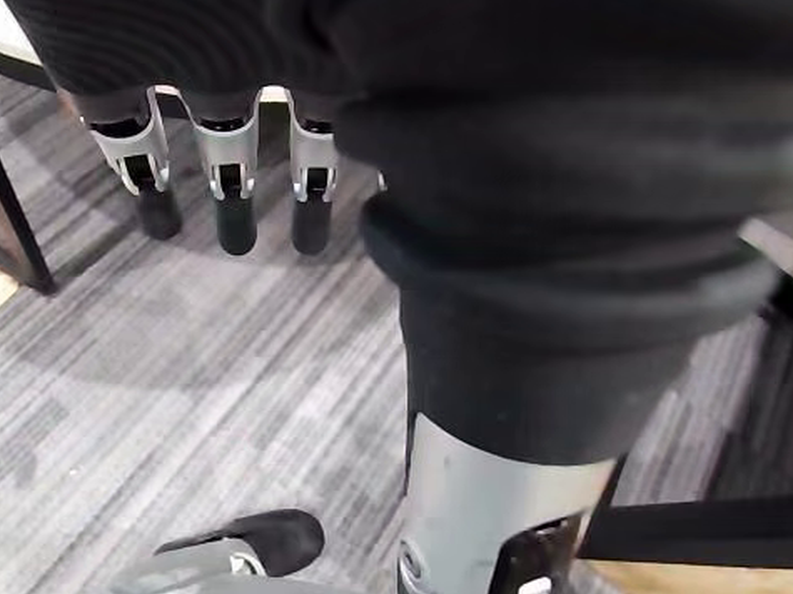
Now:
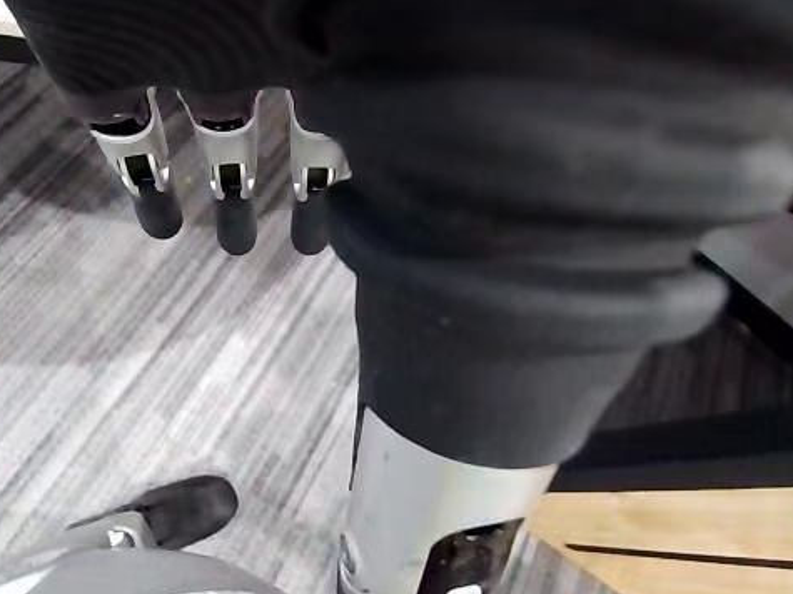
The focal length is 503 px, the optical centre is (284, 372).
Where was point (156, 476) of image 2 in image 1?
[246, 505]
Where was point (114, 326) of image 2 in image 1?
[215, 356]
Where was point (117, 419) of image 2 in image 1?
[213, 445]
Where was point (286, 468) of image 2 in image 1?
[375, 510]
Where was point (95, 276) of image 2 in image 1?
[202, 308]
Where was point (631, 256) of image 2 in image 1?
on the gripper
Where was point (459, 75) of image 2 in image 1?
on the gripper
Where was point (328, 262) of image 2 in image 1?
hidden
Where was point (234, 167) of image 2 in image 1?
on the gripper
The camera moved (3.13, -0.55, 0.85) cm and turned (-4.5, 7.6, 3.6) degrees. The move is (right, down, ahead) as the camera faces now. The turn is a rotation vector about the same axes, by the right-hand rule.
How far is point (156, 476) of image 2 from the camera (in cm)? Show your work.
In image 1: (246, 505)
Lens distortion: small
Without the rotation = (246, 505) rotated by (4.5, -7.6, -3.6) degrees = (186, 470)
Parallax in x = 186 - 156 = 30 px
Pixels from centre = 186 - 284 = -98 px
Depth = (focal length × move right - pixels from centre × move ahead) / parallax = (503 × 3.13 - (-98) × 0.85) / 30 = (1574.39 - (-83.3)) / 30 = 1657.69 / 30 = 55.3 cm
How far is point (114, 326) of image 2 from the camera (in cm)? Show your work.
In image 1: (215, 356)
Lens distortion: small
Without the rotation = (215, 356) rotated by (4.5, -7.6, -3.6) degrees = (143, 322)
Parallax in x = 143 - 114 = 29 px
Pixels from centre = 143 - 284 = -141 px
Depth = (focal length × move right - pixels from centre × move ahead) / parallax = (503 × 3.13 - (-141) × 0.85) / 29 = (1574.39 - (-119.85)) / 29 = 1694.24 / 29 = 58.4 cm
